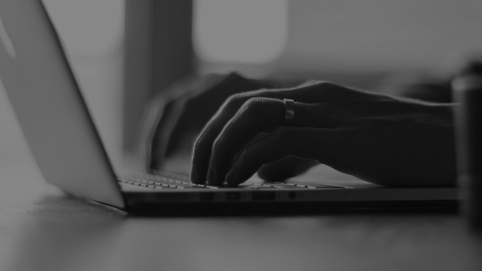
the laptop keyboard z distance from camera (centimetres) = 49.2
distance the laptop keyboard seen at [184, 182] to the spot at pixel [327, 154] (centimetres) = 9.8
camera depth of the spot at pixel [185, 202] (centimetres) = 41.3
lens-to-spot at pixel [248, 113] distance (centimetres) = 44.9
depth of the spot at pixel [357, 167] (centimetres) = 45.5
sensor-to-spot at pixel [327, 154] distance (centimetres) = 45.3
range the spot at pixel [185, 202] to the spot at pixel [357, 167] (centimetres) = 10.9
